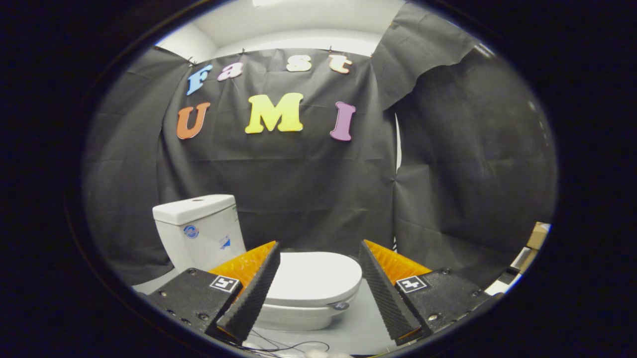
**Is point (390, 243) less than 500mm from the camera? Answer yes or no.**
no

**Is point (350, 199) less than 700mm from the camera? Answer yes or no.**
no

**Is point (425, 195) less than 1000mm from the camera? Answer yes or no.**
yes

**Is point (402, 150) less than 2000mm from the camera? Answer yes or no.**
yes

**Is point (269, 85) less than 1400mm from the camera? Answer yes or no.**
yes

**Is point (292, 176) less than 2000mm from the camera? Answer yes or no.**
yes

